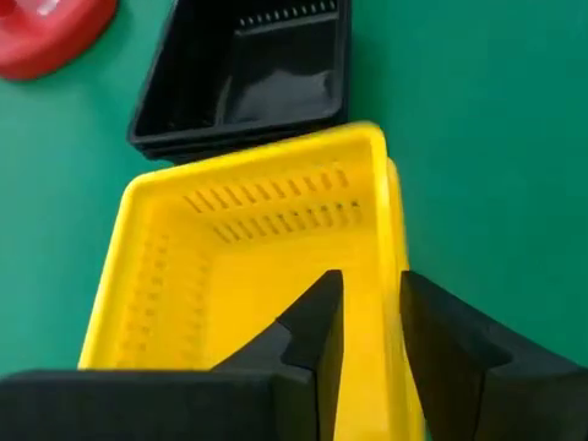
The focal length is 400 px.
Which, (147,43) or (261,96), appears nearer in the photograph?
(261,96)

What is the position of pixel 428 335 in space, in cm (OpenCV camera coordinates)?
(2.7, 2.3, 7.8)

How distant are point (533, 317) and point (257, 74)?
0.236m

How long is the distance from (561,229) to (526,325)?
5.1cm

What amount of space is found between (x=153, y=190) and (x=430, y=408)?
0.488ft

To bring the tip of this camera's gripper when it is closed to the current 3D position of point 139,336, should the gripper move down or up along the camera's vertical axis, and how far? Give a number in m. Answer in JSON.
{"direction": "down", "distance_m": 0.028}

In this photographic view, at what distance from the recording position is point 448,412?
69 millimetres

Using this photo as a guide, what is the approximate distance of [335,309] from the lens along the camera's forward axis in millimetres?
81

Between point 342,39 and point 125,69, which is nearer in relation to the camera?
point 342,39

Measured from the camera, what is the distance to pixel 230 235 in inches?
8.39

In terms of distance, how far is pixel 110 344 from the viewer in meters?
0.161

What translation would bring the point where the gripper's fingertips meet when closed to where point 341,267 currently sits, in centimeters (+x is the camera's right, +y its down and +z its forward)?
(0.3, 0.3, 9.1)

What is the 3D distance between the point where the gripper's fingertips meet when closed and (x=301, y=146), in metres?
0.076

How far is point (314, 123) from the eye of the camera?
7.17 inches

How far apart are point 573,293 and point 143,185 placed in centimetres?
19.9

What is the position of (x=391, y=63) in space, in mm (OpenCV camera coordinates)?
(66, -107, 264)

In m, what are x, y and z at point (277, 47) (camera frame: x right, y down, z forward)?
(-0.011, -0.128, 0.296)

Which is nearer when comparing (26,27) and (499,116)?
(499,116)

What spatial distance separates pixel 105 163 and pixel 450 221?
25.6 cm

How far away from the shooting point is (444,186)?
0.211 metres

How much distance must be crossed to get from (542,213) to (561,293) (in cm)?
4.1

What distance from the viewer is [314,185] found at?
7.03 inches

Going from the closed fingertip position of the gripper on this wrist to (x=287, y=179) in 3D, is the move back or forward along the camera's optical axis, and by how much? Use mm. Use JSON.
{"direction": "forward", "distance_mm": 68}

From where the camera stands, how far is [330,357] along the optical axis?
0.076m

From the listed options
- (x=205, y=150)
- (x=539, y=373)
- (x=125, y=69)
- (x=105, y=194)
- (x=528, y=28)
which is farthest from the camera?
(x=125, y=69)

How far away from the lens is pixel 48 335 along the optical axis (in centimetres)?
26.2

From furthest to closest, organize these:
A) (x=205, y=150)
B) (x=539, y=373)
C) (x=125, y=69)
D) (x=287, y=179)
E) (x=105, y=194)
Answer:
(x=125, y=69)
(x=105, y=194)
(x=205, y=150)
(x=287, y=179)
(x=539, y=373)
